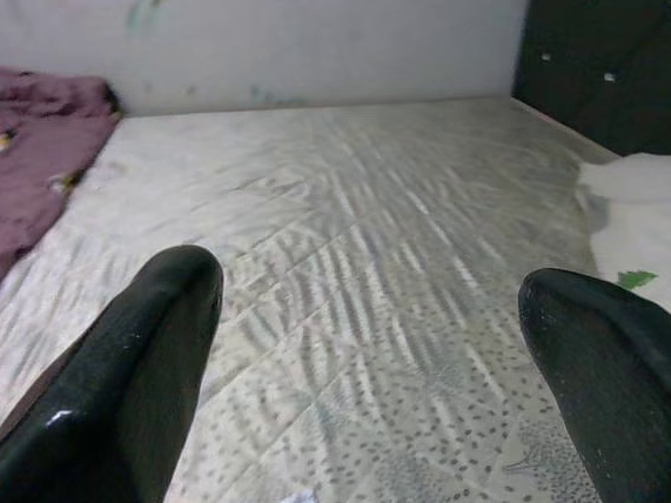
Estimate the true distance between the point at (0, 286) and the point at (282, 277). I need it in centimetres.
43.2 cm
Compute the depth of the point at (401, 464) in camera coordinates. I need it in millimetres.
487 mm
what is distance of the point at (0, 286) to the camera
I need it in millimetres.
745 mm
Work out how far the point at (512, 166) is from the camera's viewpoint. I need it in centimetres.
112.0 cm
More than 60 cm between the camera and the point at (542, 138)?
yep
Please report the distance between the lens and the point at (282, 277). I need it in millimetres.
754 mm
